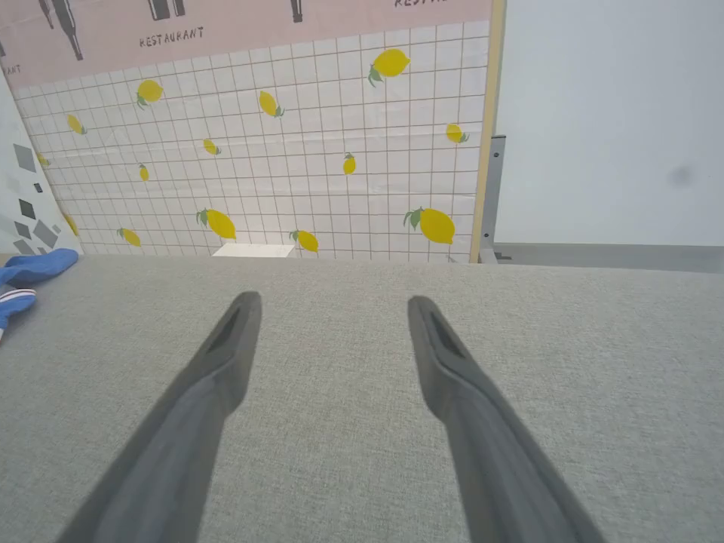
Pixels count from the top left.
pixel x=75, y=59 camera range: 82.6 cm.
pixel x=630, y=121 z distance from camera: 86.4 cm.
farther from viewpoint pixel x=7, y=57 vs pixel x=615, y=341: Pixel x=7, y=57.
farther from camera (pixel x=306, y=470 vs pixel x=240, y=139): Pixel x=240, y=139.
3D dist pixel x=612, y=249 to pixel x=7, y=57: 165.8 cm.
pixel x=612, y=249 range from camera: 101.6 cm.
